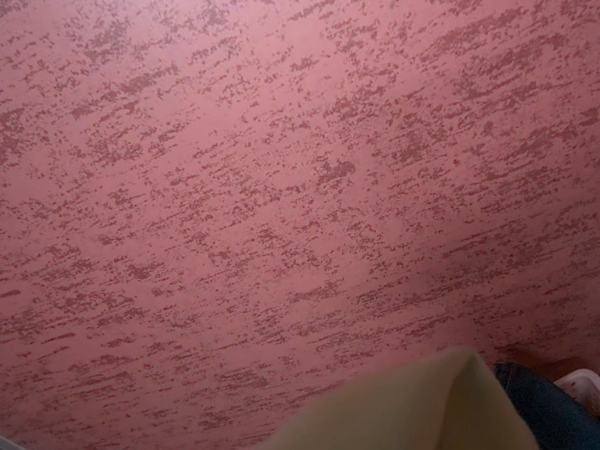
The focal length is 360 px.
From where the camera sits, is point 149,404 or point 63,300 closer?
point 63,300

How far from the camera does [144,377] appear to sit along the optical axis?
2.087 feet

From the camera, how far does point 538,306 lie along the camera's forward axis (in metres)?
0.435

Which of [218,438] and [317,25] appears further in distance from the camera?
[218,438]

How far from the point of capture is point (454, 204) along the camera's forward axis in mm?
373

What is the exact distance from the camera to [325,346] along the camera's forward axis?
0.535 m

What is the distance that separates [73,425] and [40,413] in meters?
0.056

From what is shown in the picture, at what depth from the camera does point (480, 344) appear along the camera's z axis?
0.490 m

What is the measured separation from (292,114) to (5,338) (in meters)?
0.554

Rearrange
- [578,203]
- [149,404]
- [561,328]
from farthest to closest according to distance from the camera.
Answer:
1. [149,404]
2. [561,328]
3. [578,203]

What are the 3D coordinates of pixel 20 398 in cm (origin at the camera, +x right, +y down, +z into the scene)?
(-46.2, 27.6, 72.5)

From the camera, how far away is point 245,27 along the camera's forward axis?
314 millimetres

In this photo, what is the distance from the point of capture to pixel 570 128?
30.9 centimetres

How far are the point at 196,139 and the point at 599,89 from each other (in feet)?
1.276

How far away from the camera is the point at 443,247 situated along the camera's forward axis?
406 mm

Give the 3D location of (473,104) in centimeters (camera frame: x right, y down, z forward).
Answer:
(16.4, -10.7, 31.4)

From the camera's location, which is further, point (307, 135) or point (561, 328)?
point (561, 328)

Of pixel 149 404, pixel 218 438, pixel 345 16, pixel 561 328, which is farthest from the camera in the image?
pixel 218 438

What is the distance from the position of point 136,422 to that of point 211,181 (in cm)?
53.4

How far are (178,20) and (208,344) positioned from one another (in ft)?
1.325

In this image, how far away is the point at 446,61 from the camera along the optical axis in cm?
30.0

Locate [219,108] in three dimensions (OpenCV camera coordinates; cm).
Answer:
(-7.1, -10.2, 35.8)

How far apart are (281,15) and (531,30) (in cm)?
21.3
